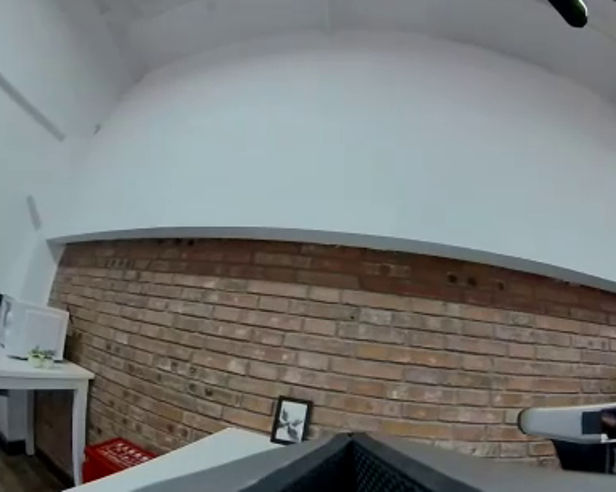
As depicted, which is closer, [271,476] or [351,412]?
[271,476]

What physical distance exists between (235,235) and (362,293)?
51.6 centimetres

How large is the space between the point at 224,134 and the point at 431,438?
1480 millimetres

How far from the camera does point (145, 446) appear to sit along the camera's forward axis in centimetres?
69.3

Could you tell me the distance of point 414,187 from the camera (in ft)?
2.59

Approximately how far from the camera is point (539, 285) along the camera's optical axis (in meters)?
0.67

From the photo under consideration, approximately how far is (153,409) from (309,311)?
2.478 ft

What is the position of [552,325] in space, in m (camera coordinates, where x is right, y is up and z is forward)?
(0.888, -0.239, 0.588)

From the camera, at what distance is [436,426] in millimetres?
540

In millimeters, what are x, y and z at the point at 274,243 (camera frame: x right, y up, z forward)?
(-132, 11, 967)

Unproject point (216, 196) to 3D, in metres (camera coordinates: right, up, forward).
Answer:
(-0.353, 0.196, 0.953)

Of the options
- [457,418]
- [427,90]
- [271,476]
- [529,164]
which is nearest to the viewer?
[271,476]

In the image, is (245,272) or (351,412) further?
(245,272)

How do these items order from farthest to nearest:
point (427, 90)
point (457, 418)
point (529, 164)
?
point (427, 90), point (529, 164), point (457, 418)

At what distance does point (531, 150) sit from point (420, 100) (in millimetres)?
526

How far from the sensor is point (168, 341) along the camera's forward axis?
87.8 cm

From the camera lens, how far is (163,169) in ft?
3.73

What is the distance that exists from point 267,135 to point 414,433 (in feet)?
4.13

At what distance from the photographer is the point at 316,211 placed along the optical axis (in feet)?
2.69

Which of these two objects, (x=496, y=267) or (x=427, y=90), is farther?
(x=427, y=90)

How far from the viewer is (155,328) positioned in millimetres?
919

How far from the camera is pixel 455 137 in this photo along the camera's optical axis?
33.96 inches

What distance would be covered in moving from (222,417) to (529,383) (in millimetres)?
1092
